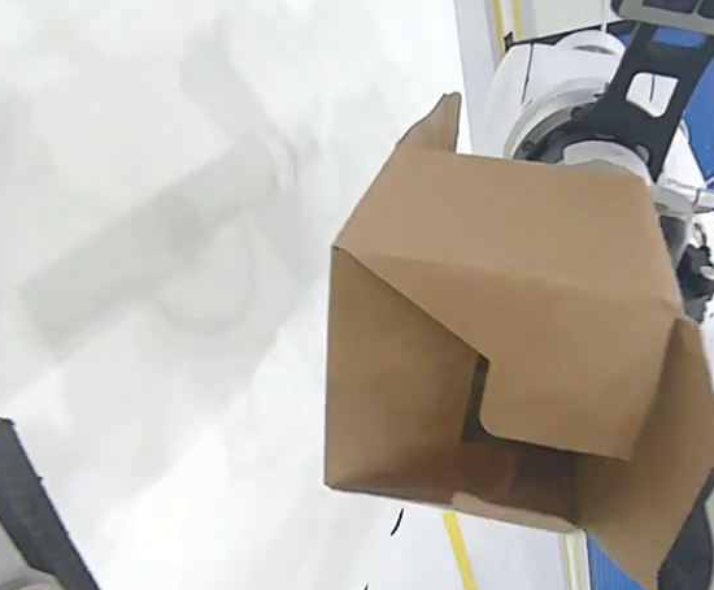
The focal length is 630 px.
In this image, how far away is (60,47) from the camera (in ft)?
0.82

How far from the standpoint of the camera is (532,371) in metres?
0.15

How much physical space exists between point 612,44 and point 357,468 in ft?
1.04

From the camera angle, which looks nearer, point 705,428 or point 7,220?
point 705,428

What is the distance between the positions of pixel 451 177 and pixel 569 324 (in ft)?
0.21

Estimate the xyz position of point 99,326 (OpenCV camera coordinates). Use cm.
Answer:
(-10.3, 1.3, 25.6)

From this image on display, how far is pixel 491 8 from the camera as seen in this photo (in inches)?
114.68

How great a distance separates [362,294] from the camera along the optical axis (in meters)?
0.16

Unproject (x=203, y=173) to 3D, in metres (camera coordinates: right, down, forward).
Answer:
(-0.073, -0.056, 0.319)

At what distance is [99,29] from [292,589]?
30.7 centimetres

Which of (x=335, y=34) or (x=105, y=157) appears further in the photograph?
(x=335, y=34)

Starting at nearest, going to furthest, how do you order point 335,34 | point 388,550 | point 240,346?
point 240,346, point 335,34, point 388,550

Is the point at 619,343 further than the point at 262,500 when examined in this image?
No

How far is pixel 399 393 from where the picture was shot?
0.17 meters

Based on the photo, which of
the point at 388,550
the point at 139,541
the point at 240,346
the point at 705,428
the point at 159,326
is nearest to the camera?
the point at 705,428

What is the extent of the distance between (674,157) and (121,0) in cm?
26.2

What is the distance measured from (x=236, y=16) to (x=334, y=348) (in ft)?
0.80

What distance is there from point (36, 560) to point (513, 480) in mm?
134

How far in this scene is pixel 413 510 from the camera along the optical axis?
1962 mm

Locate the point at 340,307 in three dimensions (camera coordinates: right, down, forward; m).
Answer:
(-0.004, 0.003, 0.160)

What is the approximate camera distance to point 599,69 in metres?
0.35

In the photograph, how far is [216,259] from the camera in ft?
1.06

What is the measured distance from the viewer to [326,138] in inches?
16.79
